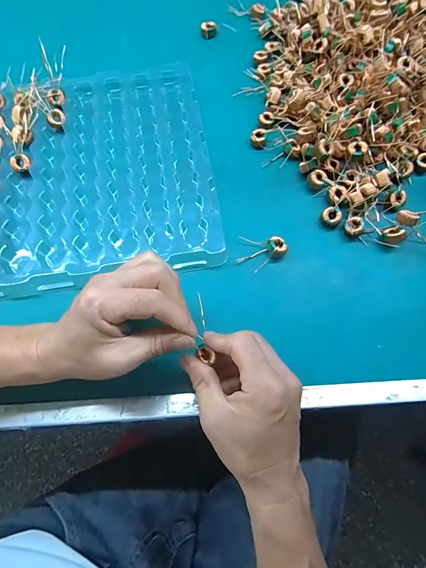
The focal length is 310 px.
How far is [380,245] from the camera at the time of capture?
341 mm

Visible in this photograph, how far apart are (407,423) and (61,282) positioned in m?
1.04

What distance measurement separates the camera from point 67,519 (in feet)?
1.09

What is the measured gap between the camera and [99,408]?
278 mm

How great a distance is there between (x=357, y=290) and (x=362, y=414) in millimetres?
842

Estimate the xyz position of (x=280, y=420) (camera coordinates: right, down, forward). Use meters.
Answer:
(0.048, 0.096, 0.216)

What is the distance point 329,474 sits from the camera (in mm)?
343

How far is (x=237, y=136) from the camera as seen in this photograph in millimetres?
390

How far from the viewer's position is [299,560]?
21.6cm

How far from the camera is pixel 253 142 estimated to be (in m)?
0.38

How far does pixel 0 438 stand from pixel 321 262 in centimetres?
103.8

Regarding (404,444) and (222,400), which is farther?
(404,444)

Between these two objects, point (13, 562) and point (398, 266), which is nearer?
point (13, 562)

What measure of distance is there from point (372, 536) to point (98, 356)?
0.99 m

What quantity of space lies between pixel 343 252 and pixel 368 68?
0.785 ft

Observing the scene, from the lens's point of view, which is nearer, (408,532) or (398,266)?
(398,266)

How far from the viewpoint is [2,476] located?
0.88 meters

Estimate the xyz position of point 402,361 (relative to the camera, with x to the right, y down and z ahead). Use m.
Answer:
(0.184, 0.075, 0.298)

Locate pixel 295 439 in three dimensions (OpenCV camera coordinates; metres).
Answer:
(0.062, 0.116, 0.230)

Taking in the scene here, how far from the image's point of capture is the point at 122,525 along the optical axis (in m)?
0.32

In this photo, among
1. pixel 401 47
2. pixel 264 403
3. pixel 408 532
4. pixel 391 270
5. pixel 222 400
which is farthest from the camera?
pixel 408 532

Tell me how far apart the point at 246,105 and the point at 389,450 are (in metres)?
1.00

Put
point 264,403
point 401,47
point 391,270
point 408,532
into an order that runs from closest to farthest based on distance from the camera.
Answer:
point 264,403 → point 391,270 → point 401,47 → point 408,532
